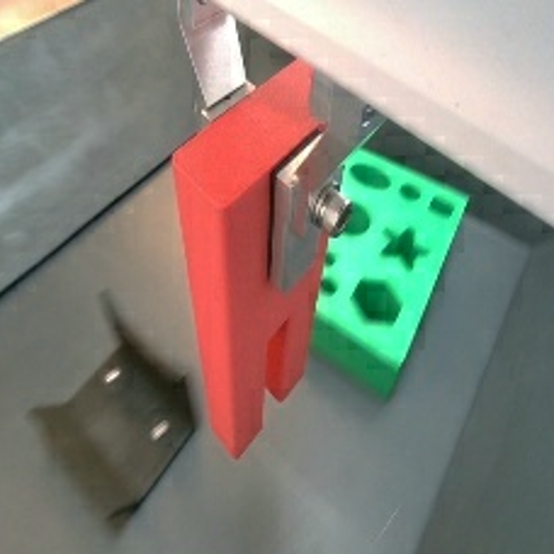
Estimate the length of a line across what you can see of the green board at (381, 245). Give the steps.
Real size ≈ 23.3 cm
Endpoints: (335, 363), (411, 171)
Size in the image = √((411 − 335)² + (363 − 171)²) = 206 px
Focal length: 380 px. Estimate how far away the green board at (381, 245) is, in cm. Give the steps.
Depth = focal length × real size / size in the image = 380 × 23.3 / 206 = 43.0 cm
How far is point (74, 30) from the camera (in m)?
0.552
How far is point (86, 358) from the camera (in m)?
0.433
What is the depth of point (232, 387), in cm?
17.4
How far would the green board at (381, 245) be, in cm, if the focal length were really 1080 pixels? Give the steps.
Depth = focal length × real size / size in the image = 1080 × 23.3 / 206 = 122.2 cm
